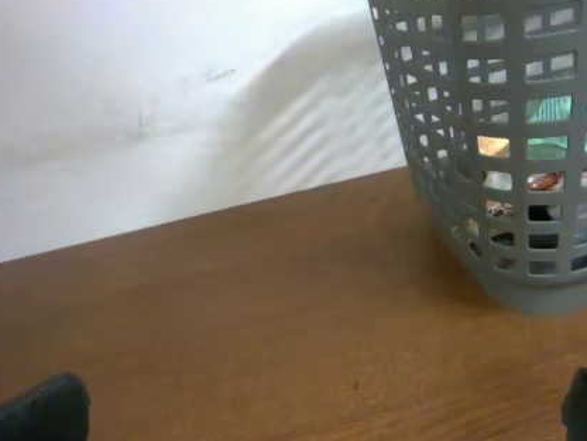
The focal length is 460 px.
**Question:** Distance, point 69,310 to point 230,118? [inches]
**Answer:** roughly 11.2 in

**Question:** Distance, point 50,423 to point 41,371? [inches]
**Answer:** roughly 15.5 in

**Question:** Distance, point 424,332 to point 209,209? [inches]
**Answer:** roughly 15.1 in

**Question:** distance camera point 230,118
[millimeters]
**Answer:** Point 230,118 sits about 590 mm away.

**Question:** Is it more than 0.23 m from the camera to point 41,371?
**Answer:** Yes

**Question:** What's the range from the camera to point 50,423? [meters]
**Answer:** Depth: 0.084 m.

